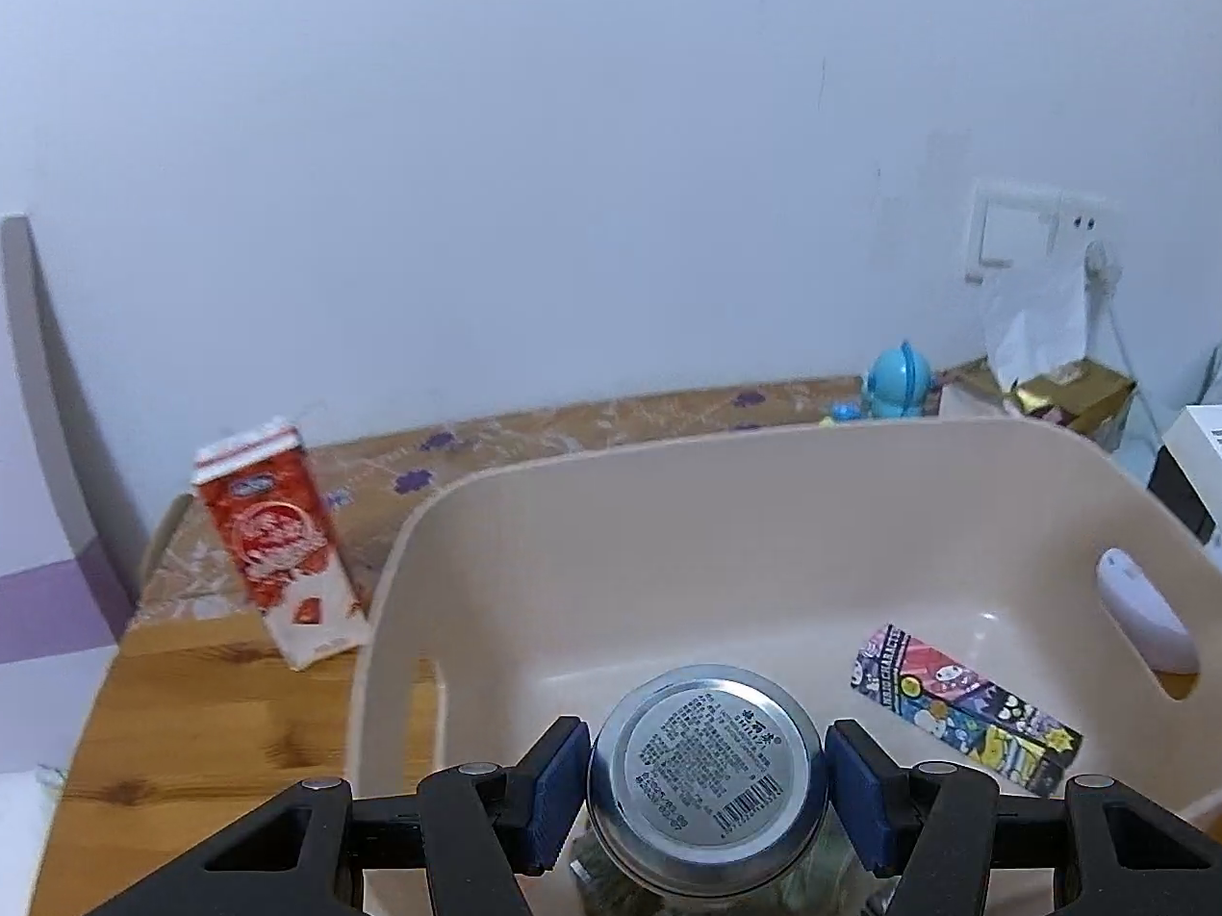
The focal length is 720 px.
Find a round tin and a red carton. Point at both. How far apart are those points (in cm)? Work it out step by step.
Round tin: pixel (709, 781), depth ≈ 13.0 cm
Red carton: pixel (279, 555), depth ≈ 30.7 cm
Difference across the image ≈ 21.5 cm
Depth difference = 30.7 − 13.0 = 17.7 cm
Distance = √(difference across the image² + depth difference²) = √(21.5² + 17.7²) = 27.8 cm
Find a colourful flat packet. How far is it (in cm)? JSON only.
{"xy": [967, 721], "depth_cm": 29.3}
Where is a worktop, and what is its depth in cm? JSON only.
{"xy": [221, 666], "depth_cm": 34.7}
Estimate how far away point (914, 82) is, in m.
0.43
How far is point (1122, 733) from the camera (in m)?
0.27
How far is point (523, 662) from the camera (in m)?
0.33
